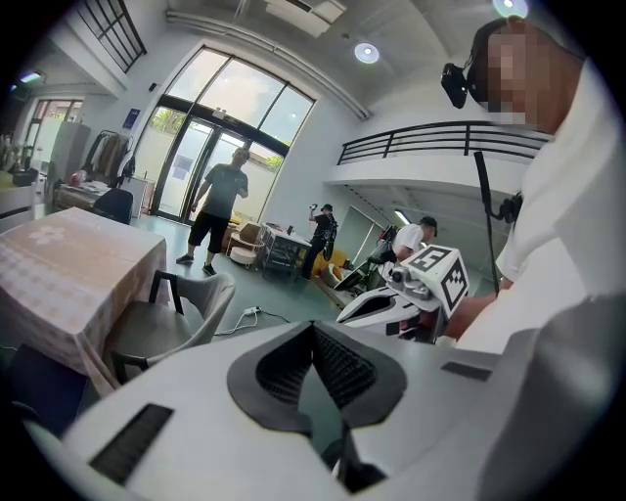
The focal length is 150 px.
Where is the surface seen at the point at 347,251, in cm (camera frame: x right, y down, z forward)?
(128.2, 5.6, 525.9)

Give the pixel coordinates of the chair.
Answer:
(176, 318)

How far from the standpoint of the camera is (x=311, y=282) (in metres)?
3.290

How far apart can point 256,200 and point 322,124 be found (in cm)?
275.0

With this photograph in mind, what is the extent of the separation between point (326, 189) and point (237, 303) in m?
3.593

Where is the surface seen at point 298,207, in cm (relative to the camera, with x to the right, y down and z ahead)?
(-35.5, -112.1, 379.1)

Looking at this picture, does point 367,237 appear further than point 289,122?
Yes

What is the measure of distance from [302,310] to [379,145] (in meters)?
3.658

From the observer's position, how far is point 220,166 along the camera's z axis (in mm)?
1549

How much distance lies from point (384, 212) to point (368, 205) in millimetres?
658

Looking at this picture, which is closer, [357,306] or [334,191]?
[357,306]

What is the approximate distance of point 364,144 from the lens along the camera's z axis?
307.6 centimetres

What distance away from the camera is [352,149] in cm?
346.7

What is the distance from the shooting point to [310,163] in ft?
11.664

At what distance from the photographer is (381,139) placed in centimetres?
266.9

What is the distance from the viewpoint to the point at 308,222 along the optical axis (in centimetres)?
402.9

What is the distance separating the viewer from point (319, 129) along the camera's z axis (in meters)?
3.340

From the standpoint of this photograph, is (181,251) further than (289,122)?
No
